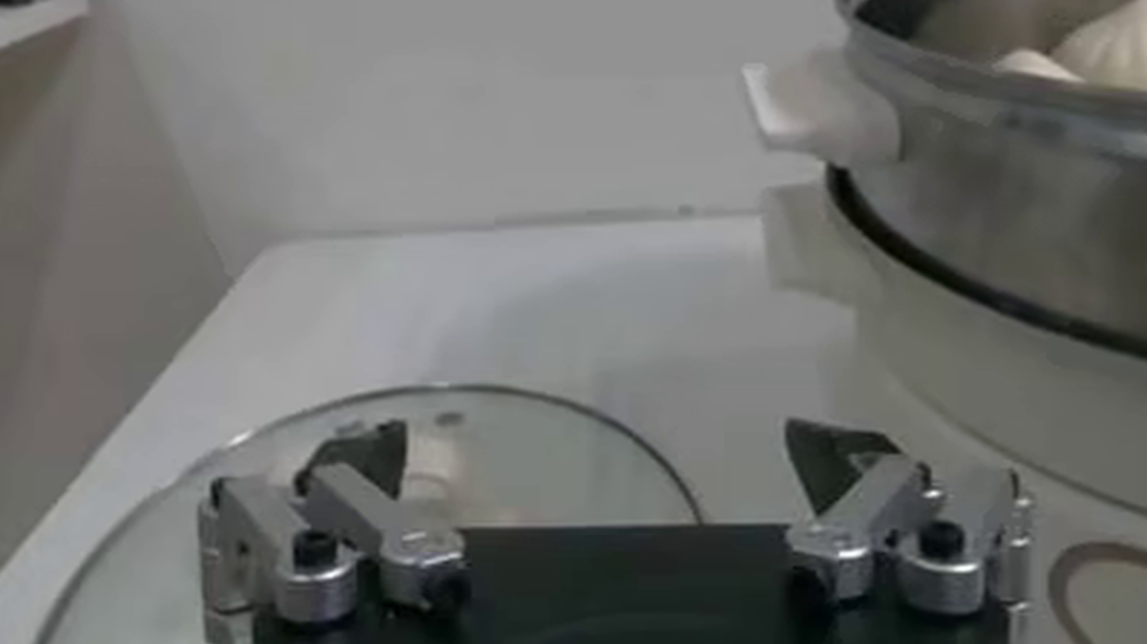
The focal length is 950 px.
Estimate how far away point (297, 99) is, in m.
0.707
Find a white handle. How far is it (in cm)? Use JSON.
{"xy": [823, 116], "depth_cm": 31.5}
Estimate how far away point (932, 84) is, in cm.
28.1
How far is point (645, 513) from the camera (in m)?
0.421
